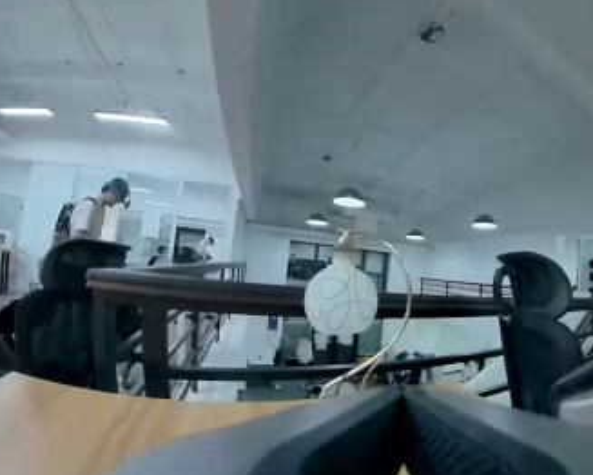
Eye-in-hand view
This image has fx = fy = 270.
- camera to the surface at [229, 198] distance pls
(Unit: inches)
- 201.1 in
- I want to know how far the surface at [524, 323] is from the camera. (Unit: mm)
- 452 mm
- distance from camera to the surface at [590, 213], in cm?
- 373.5 cm
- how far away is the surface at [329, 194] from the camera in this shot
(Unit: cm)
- 618.3 cm
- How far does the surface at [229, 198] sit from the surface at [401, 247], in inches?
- 178.6 in
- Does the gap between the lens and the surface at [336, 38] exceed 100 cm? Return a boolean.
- true
